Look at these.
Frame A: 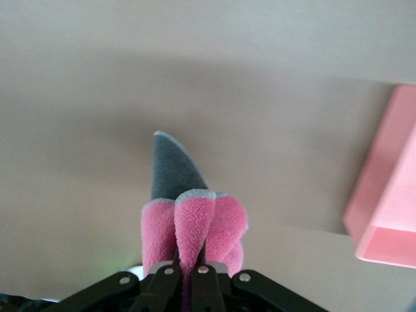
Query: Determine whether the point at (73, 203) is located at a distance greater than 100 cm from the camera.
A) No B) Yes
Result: A
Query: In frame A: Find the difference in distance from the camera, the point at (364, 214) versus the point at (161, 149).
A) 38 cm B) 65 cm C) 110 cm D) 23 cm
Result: D
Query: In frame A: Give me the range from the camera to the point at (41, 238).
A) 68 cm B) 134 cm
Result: A
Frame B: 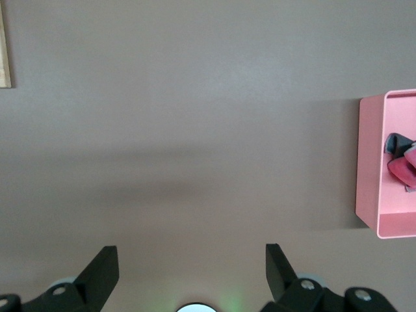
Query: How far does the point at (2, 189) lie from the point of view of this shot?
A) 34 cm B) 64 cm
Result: B
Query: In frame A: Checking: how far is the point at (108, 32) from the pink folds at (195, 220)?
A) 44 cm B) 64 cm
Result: A
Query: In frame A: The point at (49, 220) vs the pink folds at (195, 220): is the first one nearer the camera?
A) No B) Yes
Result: A
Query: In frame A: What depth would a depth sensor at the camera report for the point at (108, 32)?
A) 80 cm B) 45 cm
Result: B
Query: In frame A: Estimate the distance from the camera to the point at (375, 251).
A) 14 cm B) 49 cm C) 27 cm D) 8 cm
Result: B
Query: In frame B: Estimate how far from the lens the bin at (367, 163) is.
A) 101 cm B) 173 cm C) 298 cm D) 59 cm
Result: D
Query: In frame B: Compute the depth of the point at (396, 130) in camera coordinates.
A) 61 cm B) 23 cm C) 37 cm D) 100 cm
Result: A
